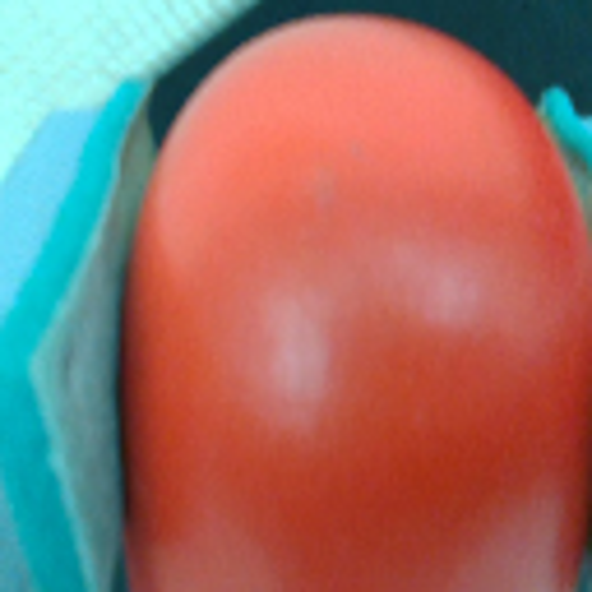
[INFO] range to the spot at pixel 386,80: 2.2 in.
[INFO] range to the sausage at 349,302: 2.0 in.
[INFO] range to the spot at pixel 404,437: 2.0 in.
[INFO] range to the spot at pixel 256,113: 2.2 in.
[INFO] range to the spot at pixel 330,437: 2.0 in.
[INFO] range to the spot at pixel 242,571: 2.2 in.
